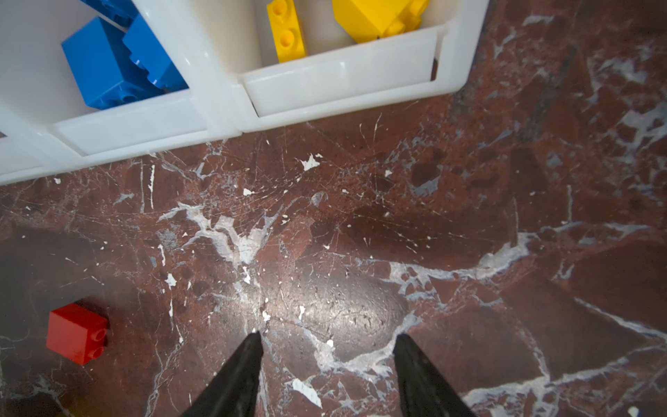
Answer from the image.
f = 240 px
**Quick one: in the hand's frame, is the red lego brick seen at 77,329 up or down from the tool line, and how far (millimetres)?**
Down by 78 millimetres.

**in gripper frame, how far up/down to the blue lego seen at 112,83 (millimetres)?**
Up by 88 millimetres.

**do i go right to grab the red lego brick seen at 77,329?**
Nope.

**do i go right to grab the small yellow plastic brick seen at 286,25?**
Nope.

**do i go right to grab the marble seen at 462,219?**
Yep.

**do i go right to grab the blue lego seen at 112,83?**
Nope.

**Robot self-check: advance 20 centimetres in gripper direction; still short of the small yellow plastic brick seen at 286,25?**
Nope.

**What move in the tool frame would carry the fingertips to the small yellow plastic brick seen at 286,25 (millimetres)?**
Left by 20 millimetres, then up by 115 millimetres, then forward by 99 millimetres.

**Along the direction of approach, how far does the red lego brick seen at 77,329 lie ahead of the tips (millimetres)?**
68 millimetres.

